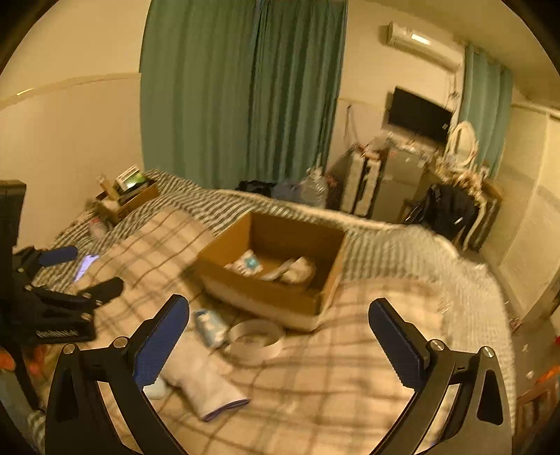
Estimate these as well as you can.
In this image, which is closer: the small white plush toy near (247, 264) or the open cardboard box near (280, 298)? The open cardboard box
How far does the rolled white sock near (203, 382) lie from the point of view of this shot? ~20.2 cm
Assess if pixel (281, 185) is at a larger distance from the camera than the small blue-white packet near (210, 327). Yep
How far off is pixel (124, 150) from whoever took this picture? ~71.1 cm
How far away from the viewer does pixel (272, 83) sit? ~193.7 cm
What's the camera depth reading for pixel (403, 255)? ~42.3 cm
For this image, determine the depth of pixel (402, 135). ~184.4 cm
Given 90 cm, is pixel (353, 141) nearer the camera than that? Nope
